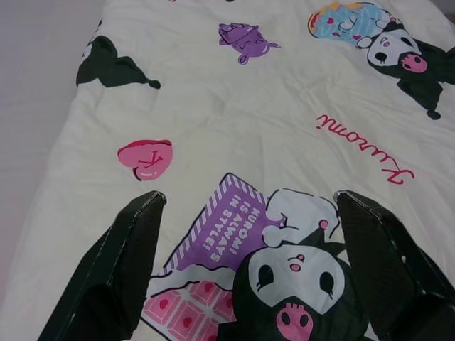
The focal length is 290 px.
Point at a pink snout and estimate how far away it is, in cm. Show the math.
Location: (294, 321)
Edge pixels: (276, 322), (312, 322)
Apparent span = 312 - 276 = 36 px
Real span ~ 3.6 cm
Distance from the camera = focal length * real span / apparent span = 290 * 3.6 / 36 = 29.0 cm
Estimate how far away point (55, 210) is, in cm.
32.6
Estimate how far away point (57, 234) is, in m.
0.312
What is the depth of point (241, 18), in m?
0.553
